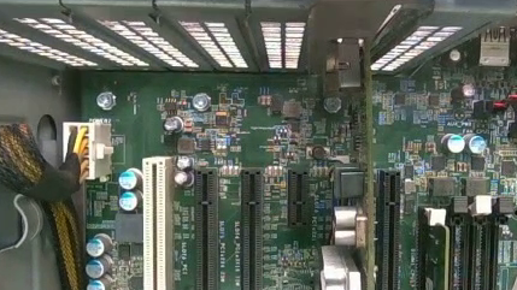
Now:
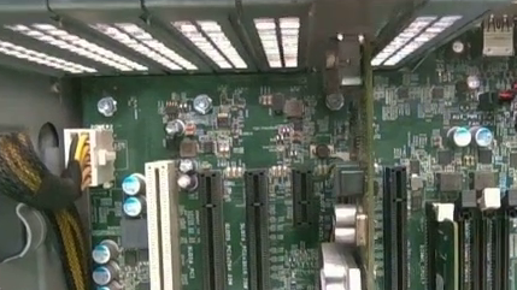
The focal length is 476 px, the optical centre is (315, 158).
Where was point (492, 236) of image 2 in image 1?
[481, 242]
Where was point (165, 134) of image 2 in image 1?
[164, 130]
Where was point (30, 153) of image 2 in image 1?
[31, 144]
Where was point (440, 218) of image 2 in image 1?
[432, 222]
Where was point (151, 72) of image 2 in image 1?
[151, 68]
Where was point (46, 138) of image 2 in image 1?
[44, 131]
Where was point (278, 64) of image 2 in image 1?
[279, 65]
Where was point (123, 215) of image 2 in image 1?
[119, 210]
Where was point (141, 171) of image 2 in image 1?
[138, 166]
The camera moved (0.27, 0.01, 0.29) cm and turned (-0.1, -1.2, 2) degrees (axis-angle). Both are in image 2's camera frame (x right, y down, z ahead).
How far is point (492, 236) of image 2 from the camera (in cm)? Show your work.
Same point in image 1: (481, 242)
Lens distortion: small
With the camera's turn undone = (481, 242) rotated by (0.1, 1.2, -2) degrees = (495, 236)
Disparity in x = 495 - 492 = 3 px, too small to triangulate
Estimated depth ≈ 21.5 cm
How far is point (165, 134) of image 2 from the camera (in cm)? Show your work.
Same point in image 1: (164, 130)
Lens distortion: small
With the camera's turn undone = (164, 130) rotated by (0.1, 1.2, -2) degrees = (174, 134)
Disparity in x = 174 - 165 = 9 px, too small to triangulate
Estimated depth ≈ 20.9 cm
